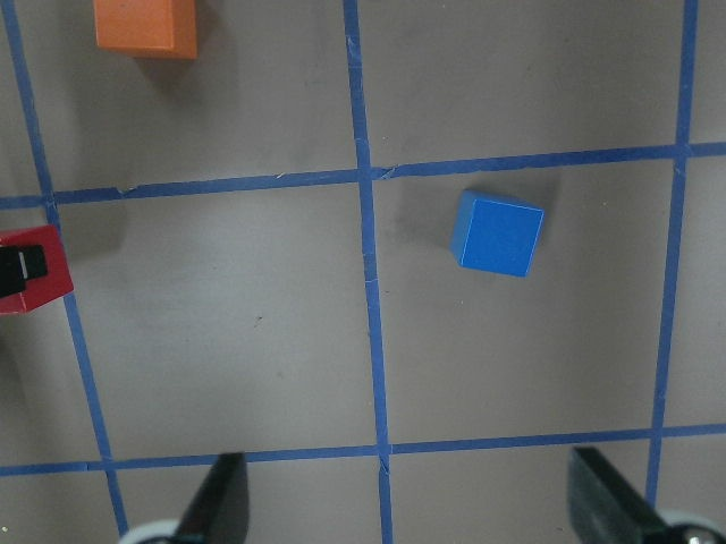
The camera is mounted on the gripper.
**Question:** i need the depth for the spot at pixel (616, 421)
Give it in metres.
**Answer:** 0.450 m

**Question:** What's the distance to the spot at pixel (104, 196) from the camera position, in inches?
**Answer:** 15.9 in

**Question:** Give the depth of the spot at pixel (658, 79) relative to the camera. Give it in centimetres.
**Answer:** 37.8 cm

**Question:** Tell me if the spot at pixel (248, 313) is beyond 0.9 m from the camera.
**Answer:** no

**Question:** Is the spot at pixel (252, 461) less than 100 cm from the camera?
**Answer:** yes

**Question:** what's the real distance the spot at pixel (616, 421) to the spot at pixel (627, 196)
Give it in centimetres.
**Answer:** 19.2 cm

